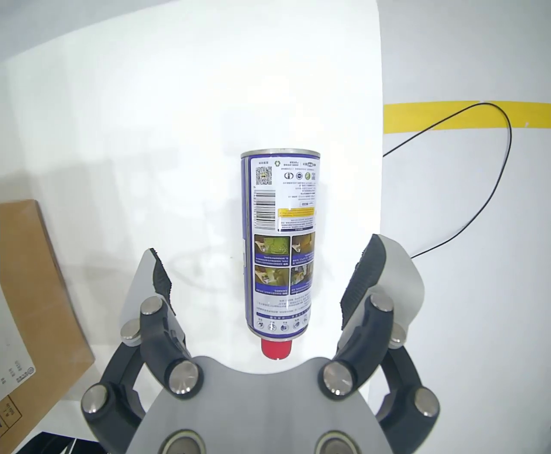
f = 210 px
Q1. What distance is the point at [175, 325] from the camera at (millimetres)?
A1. 79

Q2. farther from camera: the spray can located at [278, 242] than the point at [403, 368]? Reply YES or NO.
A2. YES

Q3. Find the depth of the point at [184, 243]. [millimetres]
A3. 227

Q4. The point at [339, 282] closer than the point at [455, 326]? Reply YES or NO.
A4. YES

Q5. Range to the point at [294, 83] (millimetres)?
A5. 198

